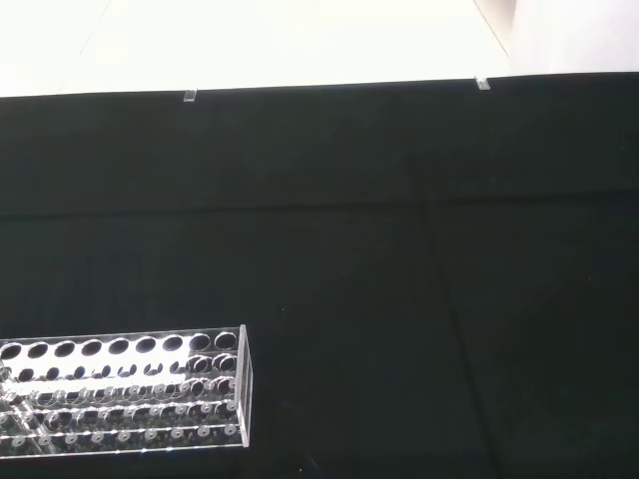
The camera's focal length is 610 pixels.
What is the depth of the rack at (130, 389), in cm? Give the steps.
Physical size ≈ 10.7 cm
Edge pixels: (122, 333), (128, 452)
Size in pixels = √((128 - 122)² + (452 - 333)²) = 119 px
Distance = focal length × physical size / size in pixels = 610 × 10.7 / 119 = 54.8 cm
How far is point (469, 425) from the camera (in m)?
0.562
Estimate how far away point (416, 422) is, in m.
0.566
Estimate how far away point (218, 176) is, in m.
0.866
